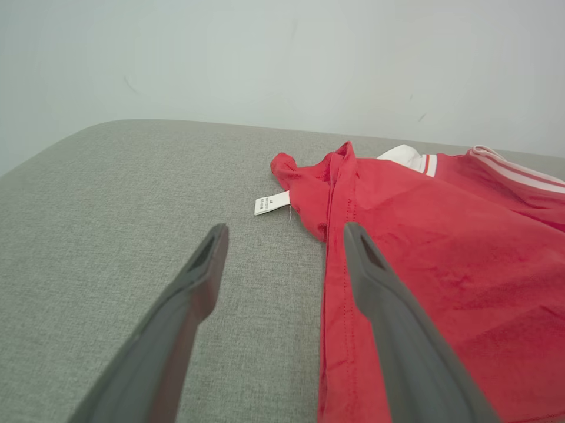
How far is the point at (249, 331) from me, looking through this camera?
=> Approximately 170mm
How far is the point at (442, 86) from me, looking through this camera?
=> Approximately 551mm
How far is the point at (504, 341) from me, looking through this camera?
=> Approximately 163mm
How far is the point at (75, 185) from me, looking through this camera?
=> Approximately 280mm
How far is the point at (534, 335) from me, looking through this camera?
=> Approximately 163mm
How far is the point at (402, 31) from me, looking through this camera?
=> Approximately 507mm
